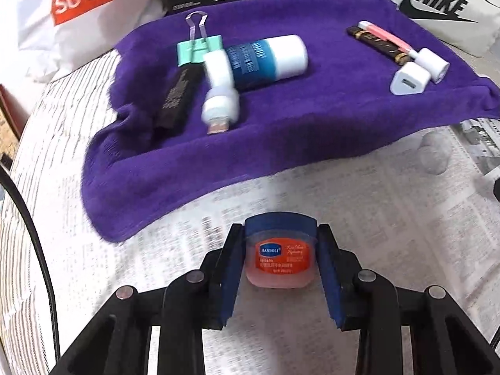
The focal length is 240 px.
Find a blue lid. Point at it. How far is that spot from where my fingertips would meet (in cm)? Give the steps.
Where the fingertips would meet: pixel (279, 232), depth: about 13.1 cm
Blue lid: pixel (291, 222), depth: about 11.1 cm
Ahead = object depth - fingertip depth = 11.1 - 13.1 = -2.0 cm
Right of the fingertips: about 0.5 cm
Down from the fingertips: about -1.0 cm
Straight-line distance = sqrt(ahead^2 + right^2 + down^2) = sqrt((-2.0)^2 + 0.5^2 + (-1.0)^2) = 2.3 cm
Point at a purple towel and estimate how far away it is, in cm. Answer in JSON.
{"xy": [338, 110], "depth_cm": 13.1}
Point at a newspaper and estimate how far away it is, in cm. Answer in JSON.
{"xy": [419, 215], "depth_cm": 13.7}
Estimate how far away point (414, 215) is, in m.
0.137
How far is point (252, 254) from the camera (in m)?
0.108
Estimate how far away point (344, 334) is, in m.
0.098
